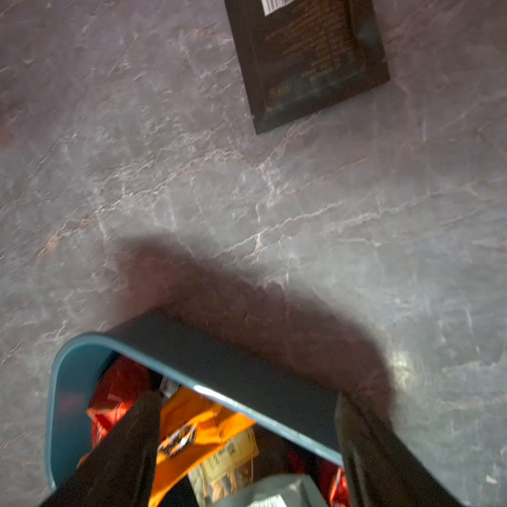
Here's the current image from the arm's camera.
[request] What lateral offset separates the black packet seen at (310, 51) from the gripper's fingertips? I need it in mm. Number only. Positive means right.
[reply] 37
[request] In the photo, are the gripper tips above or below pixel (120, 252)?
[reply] below
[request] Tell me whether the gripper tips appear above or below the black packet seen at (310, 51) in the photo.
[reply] below
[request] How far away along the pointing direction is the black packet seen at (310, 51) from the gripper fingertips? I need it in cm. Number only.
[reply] 13.3
